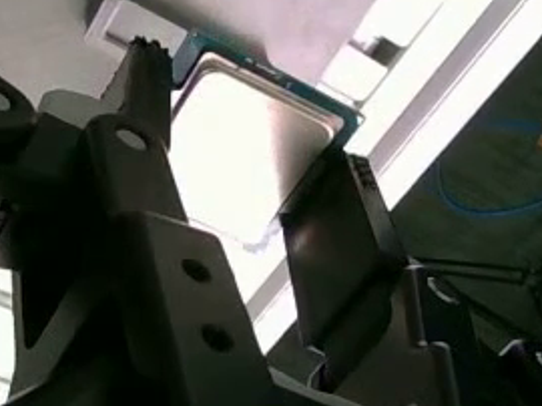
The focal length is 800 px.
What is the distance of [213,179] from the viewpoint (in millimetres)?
151

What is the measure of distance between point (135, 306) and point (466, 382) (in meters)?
0.043

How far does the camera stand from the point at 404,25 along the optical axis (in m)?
0.263

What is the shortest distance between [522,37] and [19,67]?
0.541ft

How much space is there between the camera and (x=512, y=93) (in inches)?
49.85

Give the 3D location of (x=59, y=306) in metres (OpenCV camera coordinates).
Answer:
(-0.028, 0.014, 0.103)

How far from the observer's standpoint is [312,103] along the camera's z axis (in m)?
0.146

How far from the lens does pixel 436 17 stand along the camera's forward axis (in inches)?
10.36

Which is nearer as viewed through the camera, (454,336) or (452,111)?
(454,336)

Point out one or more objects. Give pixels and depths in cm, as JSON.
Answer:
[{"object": "cpu", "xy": [253, 151], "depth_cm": 14.9}]

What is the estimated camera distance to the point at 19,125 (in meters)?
0.103

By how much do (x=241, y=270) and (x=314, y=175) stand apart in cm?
16.2

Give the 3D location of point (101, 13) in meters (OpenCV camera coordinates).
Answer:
(-0.050, -0.056, 0.228)

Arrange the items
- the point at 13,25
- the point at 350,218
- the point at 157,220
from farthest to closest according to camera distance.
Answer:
the point at 13,25, the point at 350,218, the point at 157,220

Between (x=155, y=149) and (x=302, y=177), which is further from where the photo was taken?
(x=302, y=177)

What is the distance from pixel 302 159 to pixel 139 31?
0.104 m

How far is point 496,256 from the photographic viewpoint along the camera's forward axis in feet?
4.743

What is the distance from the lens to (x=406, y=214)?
1377 mm
